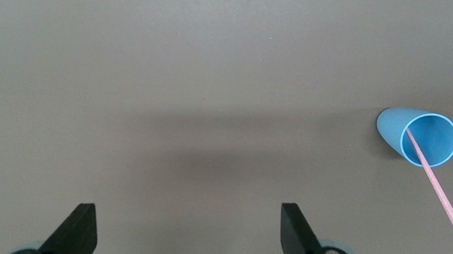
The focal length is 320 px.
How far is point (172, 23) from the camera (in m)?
0.538
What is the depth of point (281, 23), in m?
0.526
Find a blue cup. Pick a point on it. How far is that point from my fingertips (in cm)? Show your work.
Where the fingertips would meet: pixel (189, 210), depth ≈ 16.4 cm
Blue cup: pixel (436, 134), depth ≈ 45.9 cm
Forward = object depth - fingertip depth = 45.9 - 16.4 = 29.5 cm
Right of the fingertips ≈ 34.6 cm
Down from the fingertips ≈ 0.1 cm
Distance = sqrt(forward^2 + right^2 + down^2) = sqrt(29.5^2 + 34.6^2 + 0.1^2) = 45.5 cm
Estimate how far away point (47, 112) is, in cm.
57.7
